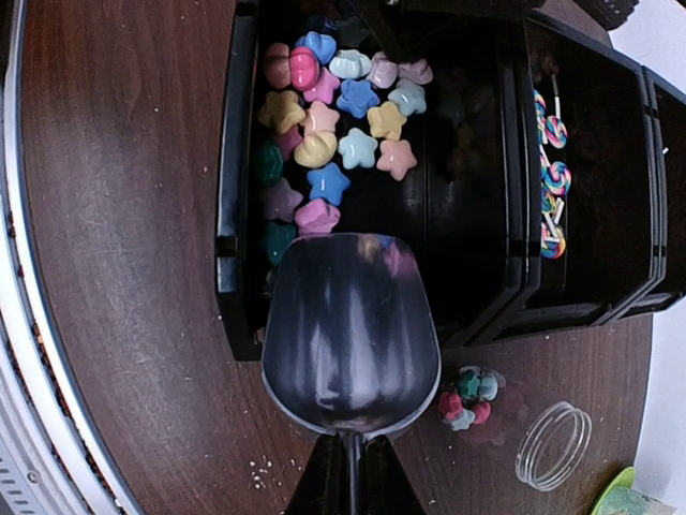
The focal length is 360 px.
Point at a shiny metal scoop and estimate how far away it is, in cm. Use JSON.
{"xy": [348, 327], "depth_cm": 11.5}
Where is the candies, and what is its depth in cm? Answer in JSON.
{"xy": [322, 118], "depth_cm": 17.8}
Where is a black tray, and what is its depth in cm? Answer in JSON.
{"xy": [227, 215], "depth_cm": 11.6}
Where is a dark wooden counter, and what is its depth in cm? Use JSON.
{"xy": [118, 268], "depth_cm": 20.5}
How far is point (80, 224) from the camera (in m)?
0.195
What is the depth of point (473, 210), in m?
0.162
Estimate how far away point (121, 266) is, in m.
0.206
